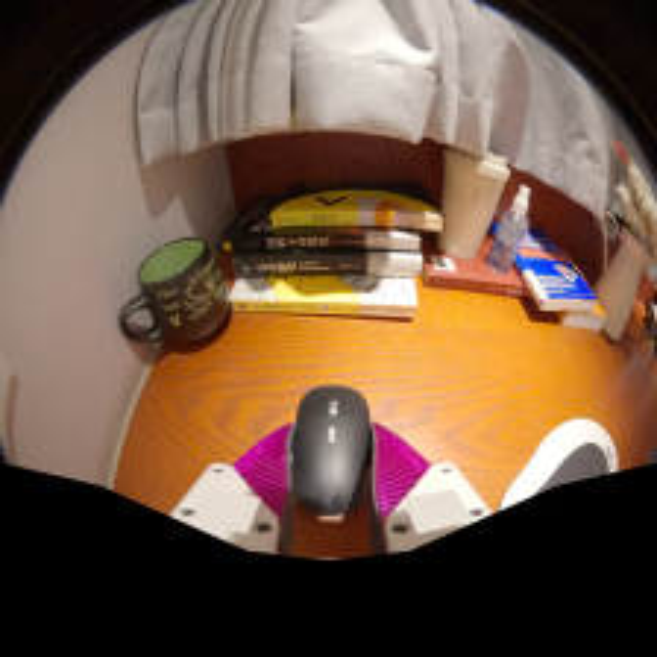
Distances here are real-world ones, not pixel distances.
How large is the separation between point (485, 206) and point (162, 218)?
1.310 feet

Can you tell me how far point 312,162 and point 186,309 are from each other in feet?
1.003

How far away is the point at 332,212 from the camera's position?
27.4cm

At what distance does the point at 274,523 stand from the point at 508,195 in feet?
1.750

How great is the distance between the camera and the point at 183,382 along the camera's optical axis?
23.3 cm

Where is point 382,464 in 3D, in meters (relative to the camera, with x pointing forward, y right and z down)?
(0.106, 0.025, 0.064)

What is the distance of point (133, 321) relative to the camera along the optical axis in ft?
0.712

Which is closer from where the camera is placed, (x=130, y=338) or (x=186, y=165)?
(x=130, y=338)

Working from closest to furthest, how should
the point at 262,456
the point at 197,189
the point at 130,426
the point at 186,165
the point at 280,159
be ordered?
1. the point at 262,456
2. the point at 130,426
3. the point at 186,165
4. the point at 197,189
5. the point at 280,159

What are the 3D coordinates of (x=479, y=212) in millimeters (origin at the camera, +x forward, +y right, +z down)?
(262, 193, -147)

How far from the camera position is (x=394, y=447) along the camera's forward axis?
121 millimetres

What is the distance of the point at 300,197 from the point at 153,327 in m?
0.245

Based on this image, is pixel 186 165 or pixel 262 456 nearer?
pixel 262 456

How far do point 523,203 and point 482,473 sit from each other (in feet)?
1.024

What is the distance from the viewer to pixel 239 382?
234mm

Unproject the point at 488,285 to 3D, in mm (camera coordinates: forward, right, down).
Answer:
(299, 218, -57)

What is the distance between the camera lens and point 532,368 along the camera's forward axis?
0.226 meters

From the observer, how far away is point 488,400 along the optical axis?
208 millimetres

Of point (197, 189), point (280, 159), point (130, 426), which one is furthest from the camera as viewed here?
point (280, 159)

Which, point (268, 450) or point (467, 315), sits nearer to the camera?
point (268, 450)

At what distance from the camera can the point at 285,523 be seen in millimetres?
72

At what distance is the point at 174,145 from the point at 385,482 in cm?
35.3

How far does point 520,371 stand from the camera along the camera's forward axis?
226mm
